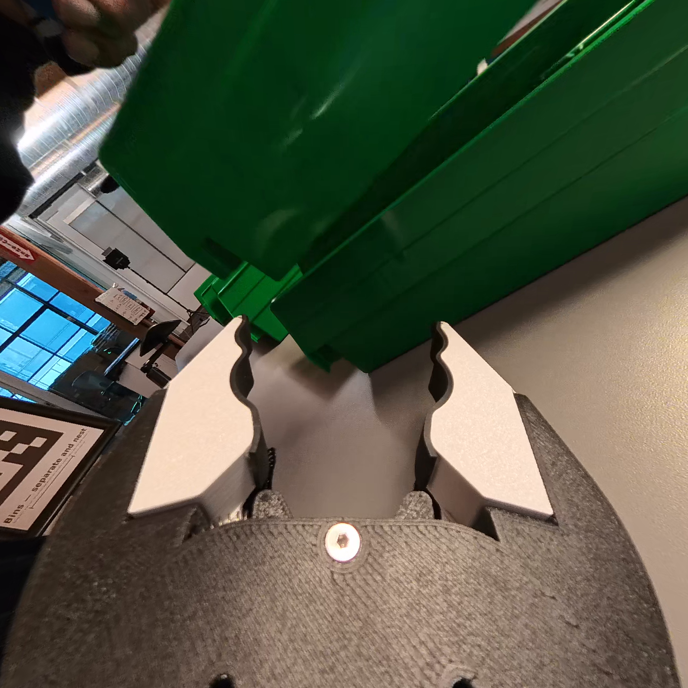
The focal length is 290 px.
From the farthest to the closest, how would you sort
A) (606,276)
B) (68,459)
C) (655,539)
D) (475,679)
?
(68,459)
(606,276)
(655,539)
(475,679)

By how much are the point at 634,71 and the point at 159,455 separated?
21.9cm

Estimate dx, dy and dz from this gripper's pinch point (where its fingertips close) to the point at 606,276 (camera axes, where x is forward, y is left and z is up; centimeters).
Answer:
(0.7, -14.7, 2.3)

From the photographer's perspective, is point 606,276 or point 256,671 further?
point 606,276

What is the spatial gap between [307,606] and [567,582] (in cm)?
4.5

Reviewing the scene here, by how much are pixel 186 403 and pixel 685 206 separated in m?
0.26

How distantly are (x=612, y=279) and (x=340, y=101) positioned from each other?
167mm

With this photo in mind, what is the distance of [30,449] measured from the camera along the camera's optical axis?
58.2 centimetres

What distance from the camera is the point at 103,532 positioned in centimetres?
5.4

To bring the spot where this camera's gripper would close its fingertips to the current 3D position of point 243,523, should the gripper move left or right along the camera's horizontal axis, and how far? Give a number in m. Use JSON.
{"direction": "left", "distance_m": 0.017}

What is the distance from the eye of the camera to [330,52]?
0.385ft

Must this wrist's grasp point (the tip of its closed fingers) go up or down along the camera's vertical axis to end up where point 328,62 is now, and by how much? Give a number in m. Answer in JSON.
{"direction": "up", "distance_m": 0.102}

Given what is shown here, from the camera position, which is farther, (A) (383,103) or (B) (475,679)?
(A) (383,103)

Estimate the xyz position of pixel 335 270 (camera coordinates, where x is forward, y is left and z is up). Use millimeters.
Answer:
(164, 5, 42)

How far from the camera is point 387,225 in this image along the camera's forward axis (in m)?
0.15

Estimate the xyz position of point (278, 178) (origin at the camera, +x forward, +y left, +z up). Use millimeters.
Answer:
(143, 32, 82)

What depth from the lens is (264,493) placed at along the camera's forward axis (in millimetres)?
61

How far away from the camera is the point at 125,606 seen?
0.140ft

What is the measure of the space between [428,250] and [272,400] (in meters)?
0.23

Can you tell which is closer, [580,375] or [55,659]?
[55,659]

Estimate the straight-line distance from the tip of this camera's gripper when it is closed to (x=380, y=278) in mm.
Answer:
38

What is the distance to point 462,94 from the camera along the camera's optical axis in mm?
203

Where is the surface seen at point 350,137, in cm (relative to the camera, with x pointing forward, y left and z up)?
(13.7, -0.3, 9.8)

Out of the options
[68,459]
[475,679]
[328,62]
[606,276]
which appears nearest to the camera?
[475,679]

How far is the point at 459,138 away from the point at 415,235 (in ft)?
0.43

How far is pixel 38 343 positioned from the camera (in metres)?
4.81

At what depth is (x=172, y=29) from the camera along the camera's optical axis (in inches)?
4.36
